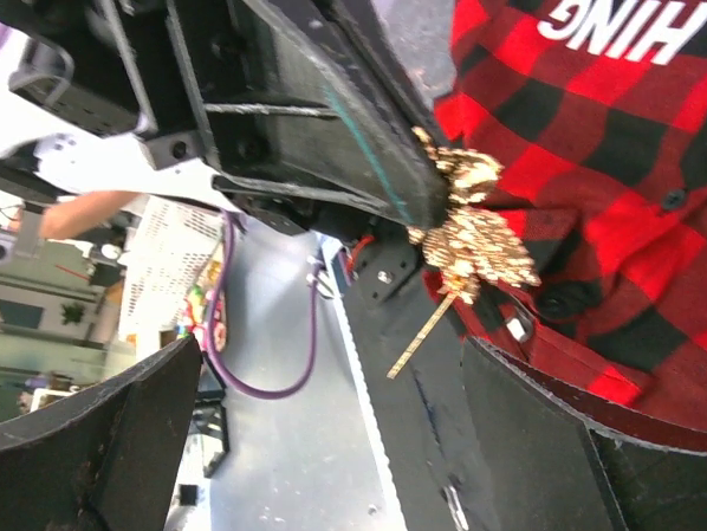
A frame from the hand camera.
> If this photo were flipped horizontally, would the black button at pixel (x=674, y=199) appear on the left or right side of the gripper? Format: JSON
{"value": "left"}
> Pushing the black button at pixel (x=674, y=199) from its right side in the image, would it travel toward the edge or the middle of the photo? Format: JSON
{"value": "the middle"}
